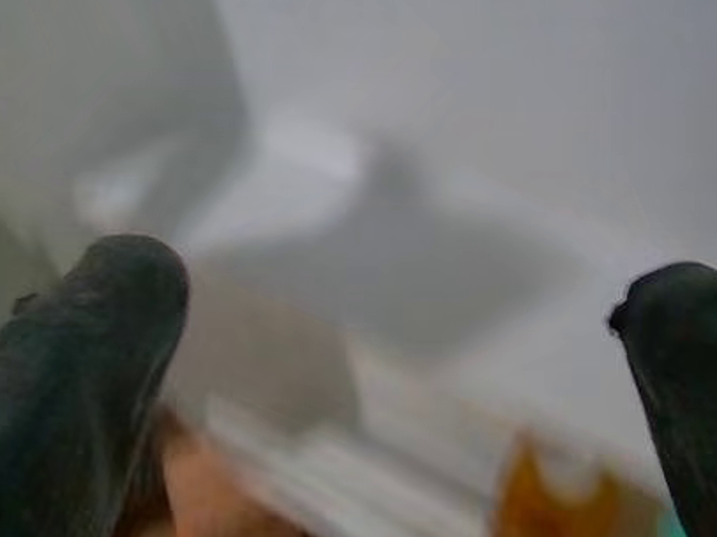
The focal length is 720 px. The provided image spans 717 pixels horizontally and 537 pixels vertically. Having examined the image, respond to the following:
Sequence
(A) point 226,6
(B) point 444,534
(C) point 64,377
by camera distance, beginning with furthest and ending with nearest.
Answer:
(B) point 444,534
(A) point 226,6
(C) point 64,377

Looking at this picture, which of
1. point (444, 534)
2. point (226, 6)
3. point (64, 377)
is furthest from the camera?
point (444, 534)

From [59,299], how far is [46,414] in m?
0.019

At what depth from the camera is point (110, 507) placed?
0.074 metres

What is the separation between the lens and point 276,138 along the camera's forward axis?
0.901 feet

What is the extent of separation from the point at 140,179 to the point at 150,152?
0.012 meters

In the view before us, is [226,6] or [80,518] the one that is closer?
[80,518]

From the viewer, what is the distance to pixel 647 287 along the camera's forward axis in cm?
9.6

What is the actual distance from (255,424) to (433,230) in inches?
11.18

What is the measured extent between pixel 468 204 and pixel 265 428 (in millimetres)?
298

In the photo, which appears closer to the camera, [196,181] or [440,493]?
[196,181]

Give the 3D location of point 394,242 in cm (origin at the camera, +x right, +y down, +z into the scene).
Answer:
(1.3, -0.9, 25.6)

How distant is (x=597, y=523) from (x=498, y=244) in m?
0.195

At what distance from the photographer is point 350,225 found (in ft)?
0.867

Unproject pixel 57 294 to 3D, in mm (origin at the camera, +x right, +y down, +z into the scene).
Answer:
(-34, 3, 80)

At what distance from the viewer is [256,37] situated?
0.236 m

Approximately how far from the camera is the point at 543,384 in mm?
219

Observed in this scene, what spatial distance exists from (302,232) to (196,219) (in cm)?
4.5

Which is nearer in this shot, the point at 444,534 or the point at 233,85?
the point at 233,85

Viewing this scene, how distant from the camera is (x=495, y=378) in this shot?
8.86 inches

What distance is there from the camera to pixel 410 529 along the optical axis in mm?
479

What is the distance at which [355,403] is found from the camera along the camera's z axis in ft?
1.725

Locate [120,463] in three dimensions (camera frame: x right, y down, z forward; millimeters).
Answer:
(-25, 20, 75)
